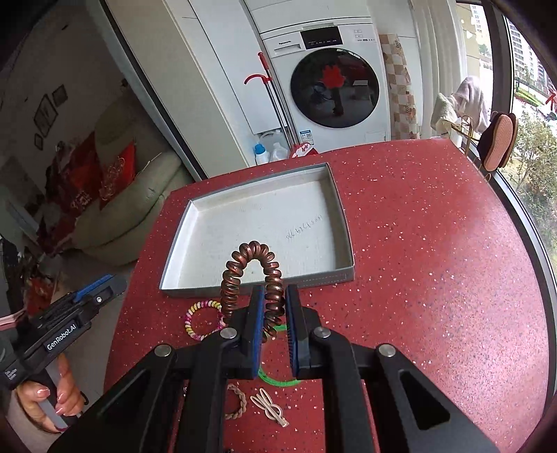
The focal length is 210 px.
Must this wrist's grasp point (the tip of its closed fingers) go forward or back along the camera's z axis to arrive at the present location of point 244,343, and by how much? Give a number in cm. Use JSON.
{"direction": "back", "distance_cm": 5.9}

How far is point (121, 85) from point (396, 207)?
231.5 cm

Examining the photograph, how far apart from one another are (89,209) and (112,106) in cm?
82.0

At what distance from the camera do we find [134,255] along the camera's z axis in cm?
117.0

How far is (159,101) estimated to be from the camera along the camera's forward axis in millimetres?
793

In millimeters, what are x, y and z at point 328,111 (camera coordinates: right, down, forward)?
(318, -725, 1044)

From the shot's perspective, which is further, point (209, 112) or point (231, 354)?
point (209, 112)

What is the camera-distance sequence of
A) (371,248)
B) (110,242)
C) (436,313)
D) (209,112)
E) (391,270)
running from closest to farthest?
(436,313) < (391,270) < (371,248) < (209,112) < (110,242)

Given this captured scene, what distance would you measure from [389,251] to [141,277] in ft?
1.549

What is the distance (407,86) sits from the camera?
0.835m

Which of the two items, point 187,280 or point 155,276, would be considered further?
point 155,276

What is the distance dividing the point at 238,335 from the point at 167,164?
45.48 inches

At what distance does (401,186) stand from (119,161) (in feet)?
5.159

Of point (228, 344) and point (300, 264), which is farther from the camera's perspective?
point (300, 264)

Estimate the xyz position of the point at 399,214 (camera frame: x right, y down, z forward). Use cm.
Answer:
(19.5, -3.6, 28.6)

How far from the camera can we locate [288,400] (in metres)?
0.191

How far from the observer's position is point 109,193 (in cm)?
109.8

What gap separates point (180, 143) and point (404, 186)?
1.085 m

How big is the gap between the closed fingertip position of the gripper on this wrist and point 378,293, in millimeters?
168

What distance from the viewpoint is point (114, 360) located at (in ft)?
0.952

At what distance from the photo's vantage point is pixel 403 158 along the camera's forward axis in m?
0.353

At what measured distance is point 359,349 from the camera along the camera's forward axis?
2.55 inches

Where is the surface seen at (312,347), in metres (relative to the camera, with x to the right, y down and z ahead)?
(0.014, 0.039, 0.069)

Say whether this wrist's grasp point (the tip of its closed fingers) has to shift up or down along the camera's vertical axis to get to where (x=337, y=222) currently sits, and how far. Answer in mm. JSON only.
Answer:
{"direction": "up", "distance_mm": 59}

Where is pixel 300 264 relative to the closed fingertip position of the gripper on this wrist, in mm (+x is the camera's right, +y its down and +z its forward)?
(36, 0, 162)

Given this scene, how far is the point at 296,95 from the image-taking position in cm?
98.7

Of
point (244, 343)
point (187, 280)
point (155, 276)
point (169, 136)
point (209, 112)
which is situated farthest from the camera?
point (169, 136)
